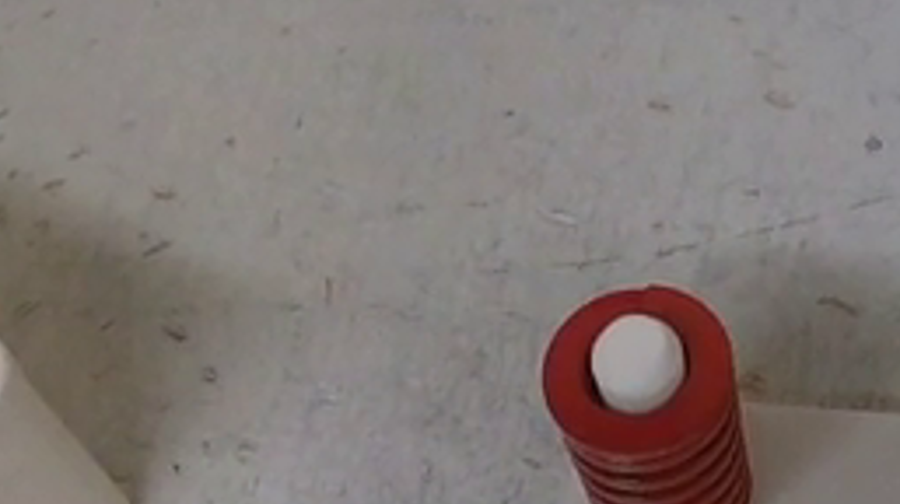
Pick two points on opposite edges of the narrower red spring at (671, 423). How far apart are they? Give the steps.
Physical size ≈ 2.7 cm
Edge pixels: (565, 439), (741, 413)
Apparent size = √((741 − 565)² + (439 − 413)²) = 178 px
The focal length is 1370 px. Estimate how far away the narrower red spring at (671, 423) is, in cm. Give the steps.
Depth = focal length × physical size / apparent size = 1370 × 2.7 / 178 = 20.8 cm
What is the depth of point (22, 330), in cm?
33.1
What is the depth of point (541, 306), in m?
0.296
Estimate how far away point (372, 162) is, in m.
0.324
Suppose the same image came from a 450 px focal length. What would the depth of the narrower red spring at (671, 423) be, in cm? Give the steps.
Depth = focal length × physical size / apparent size = 450 × 2.7 / 178 = 6.8 cm
